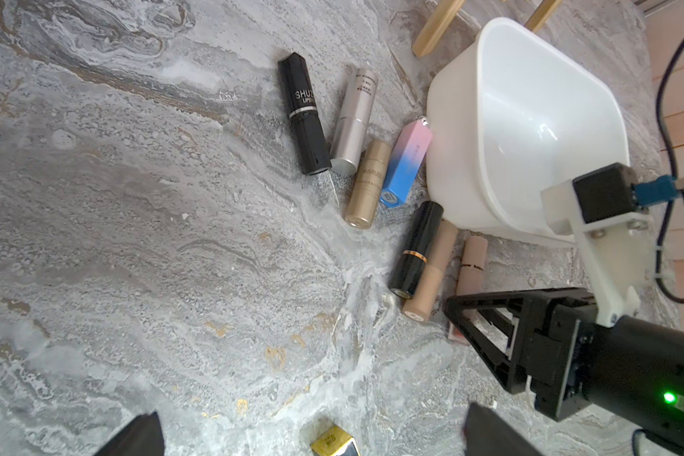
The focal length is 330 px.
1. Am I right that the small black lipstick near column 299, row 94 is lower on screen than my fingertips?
no
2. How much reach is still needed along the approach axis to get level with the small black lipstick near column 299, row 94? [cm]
17.5 centimeters
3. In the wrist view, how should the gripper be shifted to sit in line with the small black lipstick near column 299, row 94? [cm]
0.9 centimeters left and 6.7 centimeters up
